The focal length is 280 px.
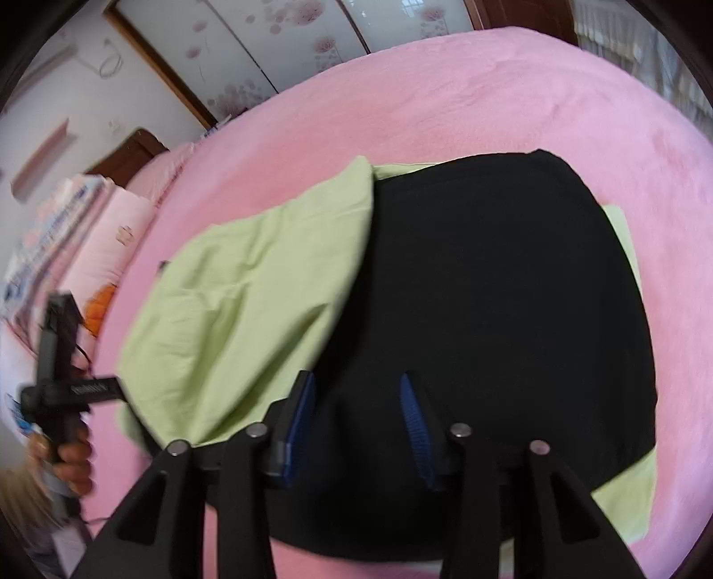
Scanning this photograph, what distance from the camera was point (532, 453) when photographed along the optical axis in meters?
0.06

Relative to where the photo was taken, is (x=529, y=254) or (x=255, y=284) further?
(x=255, y=284)

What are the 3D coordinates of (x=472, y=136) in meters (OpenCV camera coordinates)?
(0.128, -0.191, 0.243)

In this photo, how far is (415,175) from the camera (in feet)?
0.64

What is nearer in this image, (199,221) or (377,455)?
(377,455)

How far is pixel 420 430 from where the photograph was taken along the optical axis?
0.08m

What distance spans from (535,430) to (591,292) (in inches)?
3.13

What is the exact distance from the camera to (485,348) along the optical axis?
0.12 metres

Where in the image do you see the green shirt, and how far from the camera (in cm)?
(250,303), 17.7 cm

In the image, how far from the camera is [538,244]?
0.434 feet

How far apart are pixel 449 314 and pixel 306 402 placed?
86 millimetres

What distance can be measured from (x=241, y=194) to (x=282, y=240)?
0.30 meters

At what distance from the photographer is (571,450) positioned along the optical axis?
8.4 cm

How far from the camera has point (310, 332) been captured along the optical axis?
146 mm

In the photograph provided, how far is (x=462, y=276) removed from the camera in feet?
0.47

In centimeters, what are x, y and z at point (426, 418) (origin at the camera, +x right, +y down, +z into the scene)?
(2.3, 3.7, 8.3)

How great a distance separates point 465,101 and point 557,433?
0.41 metres

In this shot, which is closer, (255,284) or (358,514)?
(358,514)

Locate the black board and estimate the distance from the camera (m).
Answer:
[490,312], 0.131 m
